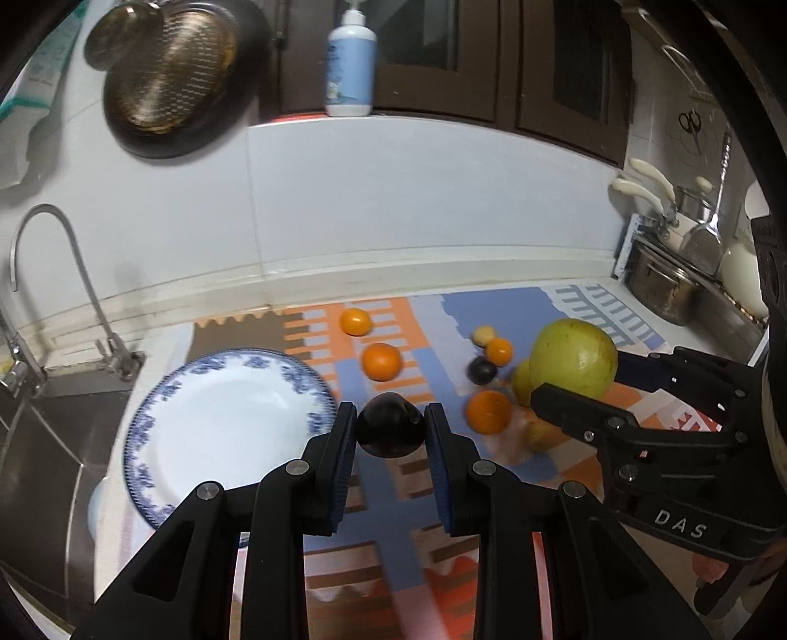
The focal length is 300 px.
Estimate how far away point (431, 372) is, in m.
0.314
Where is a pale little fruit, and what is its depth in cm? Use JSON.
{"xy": [483, 336], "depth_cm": 33.6}
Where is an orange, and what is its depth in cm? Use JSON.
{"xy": [488, 411], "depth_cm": 23.7}
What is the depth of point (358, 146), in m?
0.316
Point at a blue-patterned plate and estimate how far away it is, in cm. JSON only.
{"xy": [163, 424], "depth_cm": 22.7}
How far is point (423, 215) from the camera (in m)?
0.398
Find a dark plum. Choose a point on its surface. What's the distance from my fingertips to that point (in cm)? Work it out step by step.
Where the fingertips would meet: pixel (389, 413), depth ≈ 13.1 cm
Dark plum: pixel (390, 427), depth ≈ 10.8 cm
Forward = object depth - fingertip depth = 10.8 - 13.1 = -2.3 cm
Right of the fingertips ≈ 0.0 cm
Down from the fingertips ≈ -0.1 cm
Total distance = sqrt(forward^2 + right^2 + down^2) = sqrt((-2.3)^2 + 0.0^2 + (-0.1)^2) = 2.3 cm
